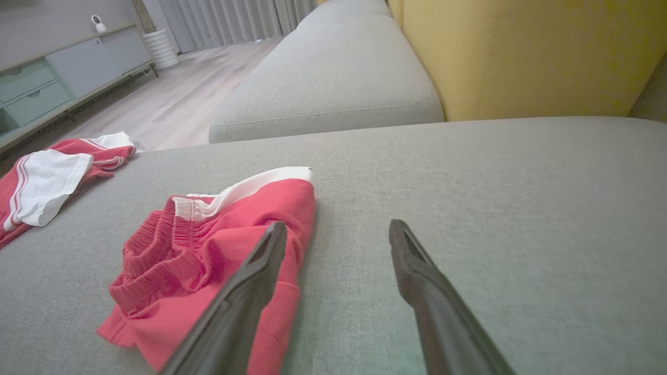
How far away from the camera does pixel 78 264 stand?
26.2cm

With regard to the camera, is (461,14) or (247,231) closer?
(247,231)

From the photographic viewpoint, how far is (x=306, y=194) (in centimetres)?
22.4

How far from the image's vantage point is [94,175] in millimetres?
384

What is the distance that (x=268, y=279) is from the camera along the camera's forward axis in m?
0.085

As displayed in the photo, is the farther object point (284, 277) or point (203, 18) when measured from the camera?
point (203, 18)

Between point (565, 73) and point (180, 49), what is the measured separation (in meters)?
4.427

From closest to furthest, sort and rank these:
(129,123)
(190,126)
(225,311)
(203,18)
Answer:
(225,311) → (190,126) → (129,123) → (203,18)

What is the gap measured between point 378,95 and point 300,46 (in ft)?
1.800

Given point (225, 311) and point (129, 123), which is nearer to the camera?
point (225, 311)

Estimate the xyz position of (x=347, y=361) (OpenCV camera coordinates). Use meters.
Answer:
(0.009, 0.097, 0.163)

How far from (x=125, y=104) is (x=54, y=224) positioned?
2.381 m

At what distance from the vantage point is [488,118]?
0.471 m

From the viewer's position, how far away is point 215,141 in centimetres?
61.5

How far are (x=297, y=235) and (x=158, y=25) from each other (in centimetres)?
420.6

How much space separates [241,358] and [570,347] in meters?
0.190

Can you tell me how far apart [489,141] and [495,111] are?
0.657 ft

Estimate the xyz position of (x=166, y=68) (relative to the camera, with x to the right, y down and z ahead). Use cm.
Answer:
(-191.0, -160.6, 285.8)

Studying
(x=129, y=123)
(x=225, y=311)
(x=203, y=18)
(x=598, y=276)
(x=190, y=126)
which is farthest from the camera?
(x=203, y=18)

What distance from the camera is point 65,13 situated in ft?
6.439

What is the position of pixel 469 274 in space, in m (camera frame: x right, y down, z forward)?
(0.100, 0.049, 0.189)

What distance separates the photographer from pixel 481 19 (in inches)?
15.59

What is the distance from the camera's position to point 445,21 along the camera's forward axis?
54.2cm
